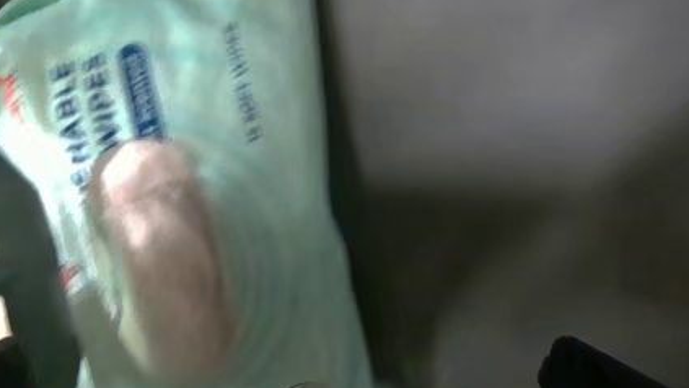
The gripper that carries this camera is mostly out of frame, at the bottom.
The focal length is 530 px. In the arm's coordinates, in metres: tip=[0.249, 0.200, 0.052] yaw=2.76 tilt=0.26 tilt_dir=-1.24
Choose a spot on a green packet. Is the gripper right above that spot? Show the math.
Green packet: at (136, 75)
Spot straight below the gripper: (280, 358)
Gap right in the image ~ -0.026 m
Gap up in the image ~ 0.051 m
Image right, in the arm's axes = (cos(yaw), sin(yaw)) = (cos(2.76), sin(2.76)) = (-0.928, 0.372)
Image up, in the arm's axes = (-sin(yaw), cos(yaw)) = (-0.372, -0.928)
Move = gap right * image right + gap up * image up = -0.026 * (-0.928, 0.372) + 0.051 * (-0.372, -0.928) = (0.005, -0.057) m
New position = tip + move = (0.249, 0.200) + (0.005, -0.057) = (0.254, 0.143) m
Distance to move = sqrt(0.005**2 + (-0.057)**2) = 0.057 m
Lined up (within 0.02 m)? 0.057 >= 0.02, so no
